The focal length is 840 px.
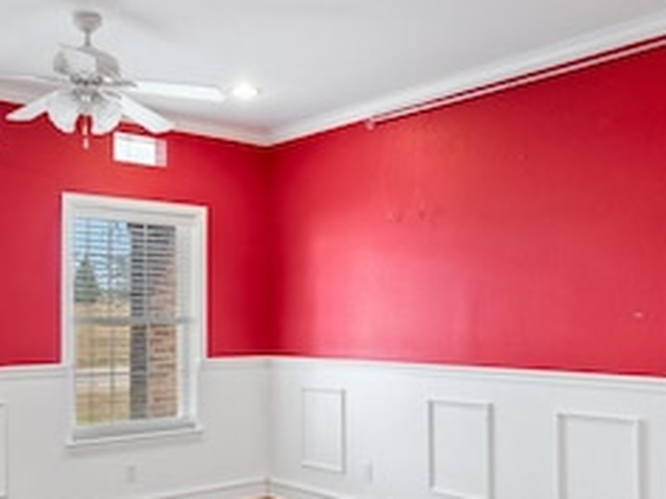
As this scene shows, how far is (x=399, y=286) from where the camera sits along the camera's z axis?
5347 mm

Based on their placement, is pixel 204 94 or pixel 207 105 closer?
pixel 204 94

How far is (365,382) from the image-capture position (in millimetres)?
5515

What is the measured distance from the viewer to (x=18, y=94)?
200 inches

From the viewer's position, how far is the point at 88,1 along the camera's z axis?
3.84m

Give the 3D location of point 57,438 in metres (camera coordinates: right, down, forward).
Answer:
(-1.74, 1.20, 5.15)

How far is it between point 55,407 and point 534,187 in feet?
10.5

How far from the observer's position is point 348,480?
5523 millimetres

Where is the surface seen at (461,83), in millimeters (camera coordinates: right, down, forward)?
(745, -941, 5023)

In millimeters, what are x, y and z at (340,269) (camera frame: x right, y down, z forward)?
(48, 158, 5808)

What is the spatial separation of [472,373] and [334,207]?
5.51 feet

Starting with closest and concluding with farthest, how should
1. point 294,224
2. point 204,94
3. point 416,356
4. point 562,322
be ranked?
point 204,94 → point 562,322 → point 416,356 → point 294,224

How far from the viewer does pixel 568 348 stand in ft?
14.3

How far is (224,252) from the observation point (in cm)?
615

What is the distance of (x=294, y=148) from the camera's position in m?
6.27

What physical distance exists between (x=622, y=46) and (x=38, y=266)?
140 inches

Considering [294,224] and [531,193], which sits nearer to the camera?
[531,193]

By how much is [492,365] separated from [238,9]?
233 cm

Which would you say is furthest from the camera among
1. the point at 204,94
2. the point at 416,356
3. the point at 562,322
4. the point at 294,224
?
the point at 294,224

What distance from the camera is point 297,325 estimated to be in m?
6.16

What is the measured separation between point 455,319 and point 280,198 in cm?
196

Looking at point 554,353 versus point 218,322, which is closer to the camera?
point 554,353

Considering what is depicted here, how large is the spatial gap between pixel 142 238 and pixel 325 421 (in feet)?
5.91
